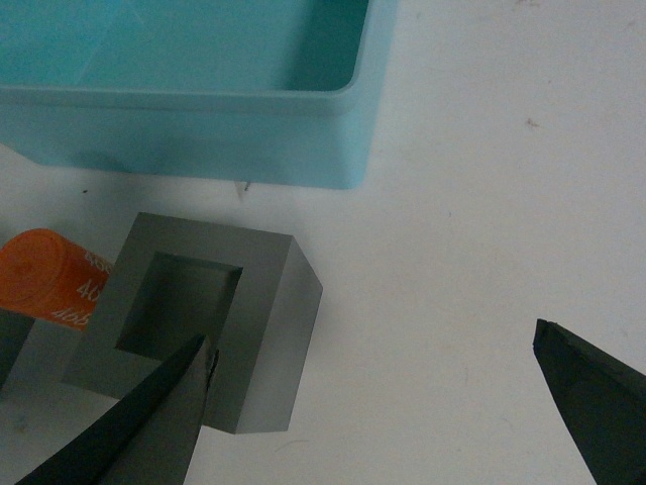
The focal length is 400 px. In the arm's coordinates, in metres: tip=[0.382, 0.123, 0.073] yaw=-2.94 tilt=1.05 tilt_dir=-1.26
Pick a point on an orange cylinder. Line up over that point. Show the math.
Orange cylinder: pixel (52, 280)
Where the gripper would land: (383, 413)
Gap right in the image: about -0.161 m
Gap up in the image: about 0.054 m
Image right, in the arm's axes = (cos(yaw), sin(yaw)) = (cos(-2.94), sin(-2.94)) = (-0.980, -0.200)
Image up, in the arm's axes = (-sin(yaw), cos(yaw)) = (0.200, -0.980)
Move = gap right * image right + gap up * image up = -0.161 * (-0.980, -0.200) + 0.054 * (0.200, -0.980) = (0.169, -0.021) m
Goal = tip + move = (0.382, 0.123) + (0.169, -0.021) = (0.551, 0.102) m
Length of the move = sqrt(0.169^2 + (-0.021)^2) = 0.170 m
Lined up already (within 0.02 m)? 0.170 >= 0.02, so no
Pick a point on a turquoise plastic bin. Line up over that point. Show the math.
Turquoise plastic bin: pixel (279, 110)
Where the gripper would land: (383, 413)
Gap right in the image: about -0.040 m
Gap up in the image: about 0.133 m
Image right, in the arm's axes = (cos(yaw), sin(yaw)) = (cos(-2.94), sin(-2.94)) = (-0.980, -0.200)
Image up, in the arm's axes = (-sin(yaw), cos(yaw)) = (0.200, -0.980)
Move = gap right * image right + gap up * image up = -0.040 * (-0.980, -0.200) + 0.133 * (0.200, -0.980) = (0.066, -0.122) m
Goal = tip + move = (0.382, 0.123) + (0.066, -0.122) = (0.448, 0.001) m
Length of the move = sqrt(0.066^2 + (-0.122)^2) = 0.139 m
Lined up already (within 0.02 m)? 0.139 >= 0.02, so no
